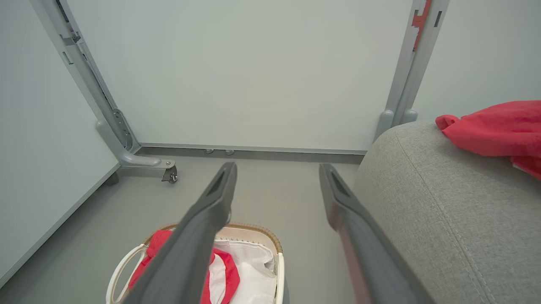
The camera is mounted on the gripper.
From the camera, the spot at pixel 200,39 is more distant than the spot at pixel 501,120 by 14.0 inches.
Of the two, the spot at pixel 481,78 and the spot at pixel 444,152, the farther is the spot at pixel 481,78.
In the comparison between the spot at pixel 358,59 and the spot at pixel 439,178, the closer to the camera is the spot at pixel 439,178.
The distance from the camera to the spot at pixel 442,220 comes out to 9.2 inches.
The spot at pixel 501,120 and the spot at pixel 444,152 sit about 3.1 inches from each other.
